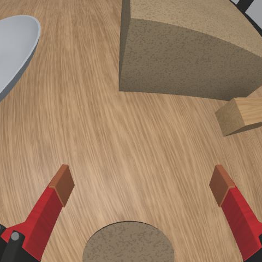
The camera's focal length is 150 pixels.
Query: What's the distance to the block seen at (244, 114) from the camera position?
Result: It's about 13.3 cm away.
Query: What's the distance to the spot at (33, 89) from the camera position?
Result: It's about 15.1 cm away.
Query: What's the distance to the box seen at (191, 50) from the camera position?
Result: It's about 10.6 cm away.
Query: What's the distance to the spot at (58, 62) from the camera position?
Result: It's about 16.8 cm away.
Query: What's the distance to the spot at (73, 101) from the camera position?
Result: It's about 15.3 cm away.
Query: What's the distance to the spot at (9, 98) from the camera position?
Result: It's about 14.3 cm away.
